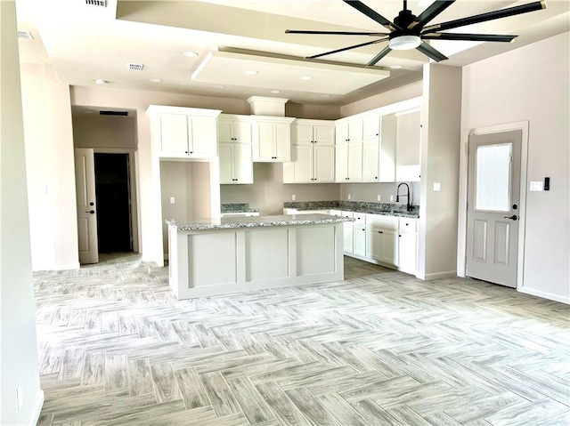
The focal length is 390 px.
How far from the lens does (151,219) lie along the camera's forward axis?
6797 millimetres

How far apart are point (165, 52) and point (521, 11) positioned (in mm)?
3664

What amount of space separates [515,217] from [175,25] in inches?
175

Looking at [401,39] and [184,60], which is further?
[184,60]

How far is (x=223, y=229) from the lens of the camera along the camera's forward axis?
4.59m

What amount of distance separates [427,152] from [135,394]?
449 cm

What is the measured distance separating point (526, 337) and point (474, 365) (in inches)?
33.8

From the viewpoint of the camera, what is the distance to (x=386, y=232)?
19.8 feet

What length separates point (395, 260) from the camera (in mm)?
5875

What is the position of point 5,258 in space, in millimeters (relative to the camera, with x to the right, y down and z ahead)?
(-1337, 217, 1854)

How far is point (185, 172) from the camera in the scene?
727 centimetres

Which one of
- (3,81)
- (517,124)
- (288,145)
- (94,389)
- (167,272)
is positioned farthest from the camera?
(288,145)

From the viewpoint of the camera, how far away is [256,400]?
243 centimetres

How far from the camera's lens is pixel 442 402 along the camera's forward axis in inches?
93.7

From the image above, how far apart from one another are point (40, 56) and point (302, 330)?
17.6 feet

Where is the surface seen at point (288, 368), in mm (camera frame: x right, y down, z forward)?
(23, 1146, 2846)

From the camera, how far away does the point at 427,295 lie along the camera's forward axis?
4617 mm

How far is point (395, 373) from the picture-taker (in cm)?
274

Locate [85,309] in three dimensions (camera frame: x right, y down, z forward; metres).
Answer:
(-2.18, 1.05, 4.23)

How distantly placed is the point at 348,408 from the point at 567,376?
5.33ft

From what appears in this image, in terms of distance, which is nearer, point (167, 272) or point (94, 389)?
point (94, 389)

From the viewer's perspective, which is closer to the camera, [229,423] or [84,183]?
[229,423]

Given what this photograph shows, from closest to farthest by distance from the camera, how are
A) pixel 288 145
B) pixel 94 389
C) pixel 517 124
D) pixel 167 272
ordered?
pixel 94 389
pixel 517 124
pixel 167 272
pixel 288 145
